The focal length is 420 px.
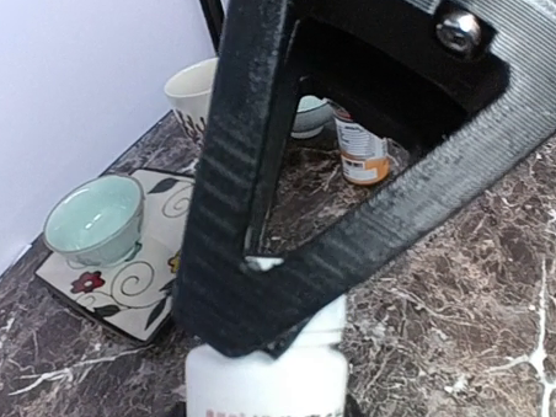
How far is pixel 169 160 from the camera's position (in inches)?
23.13

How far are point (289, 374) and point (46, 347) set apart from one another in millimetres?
408

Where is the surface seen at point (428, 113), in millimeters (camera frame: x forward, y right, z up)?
(100, 38, 24)

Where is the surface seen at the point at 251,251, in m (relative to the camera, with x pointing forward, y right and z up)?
(0.067, -0.004, -0.007)

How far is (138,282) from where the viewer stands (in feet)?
1.349

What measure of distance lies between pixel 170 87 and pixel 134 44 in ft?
0.897

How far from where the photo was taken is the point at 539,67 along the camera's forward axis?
0.050 m

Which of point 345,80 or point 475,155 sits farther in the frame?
point 345,80

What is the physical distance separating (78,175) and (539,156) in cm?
63.6

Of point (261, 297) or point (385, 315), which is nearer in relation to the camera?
point (261, 297)

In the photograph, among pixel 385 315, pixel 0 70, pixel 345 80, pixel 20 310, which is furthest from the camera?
pixel 0 70

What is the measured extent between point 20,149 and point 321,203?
0.412 meters

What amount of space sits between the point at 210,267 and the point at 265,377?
0.071 feet

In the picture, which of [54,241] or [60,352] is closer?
[60,352]

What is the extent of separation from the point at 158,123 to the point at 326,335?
67.3cm

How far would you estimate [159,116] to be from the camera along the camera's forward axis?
0.724 metres

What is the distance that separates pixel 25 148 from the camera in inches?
20.11

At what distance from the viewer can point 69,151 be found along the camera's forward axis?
22.66 inches

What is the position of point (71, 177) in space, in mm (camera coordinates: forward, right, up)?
(588, -312, 45)

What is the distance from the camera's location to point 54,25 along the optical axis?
1.660ft

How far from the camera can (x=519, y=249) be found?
0.348 m

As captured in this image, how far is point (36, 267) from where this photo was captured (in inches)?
18.59

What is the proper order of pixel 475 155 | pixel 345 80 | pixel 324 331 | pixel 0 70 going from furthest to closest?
pixel 0 70 → pixel 345 80 → pixel 324 331 → pixel 475 155
